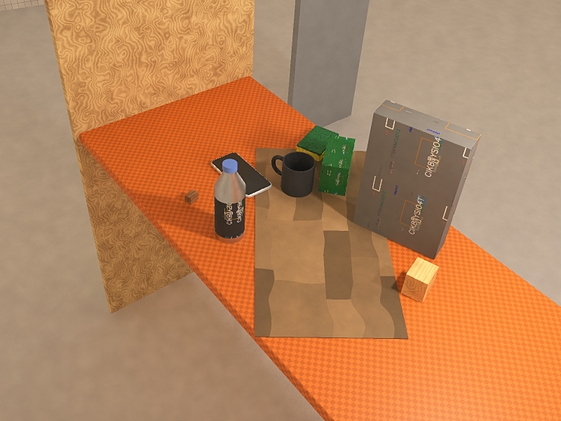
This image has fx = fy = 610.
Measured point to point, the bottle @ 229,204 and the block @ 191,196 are 0.6ft apart.
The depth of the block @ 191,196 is 4.6ft.
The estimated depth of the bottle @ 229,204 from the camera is 4.1ft.
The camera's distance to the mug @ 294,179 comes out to 4.6ft.
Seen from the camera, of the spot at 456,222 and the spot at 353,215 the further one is the spot at 456,222.
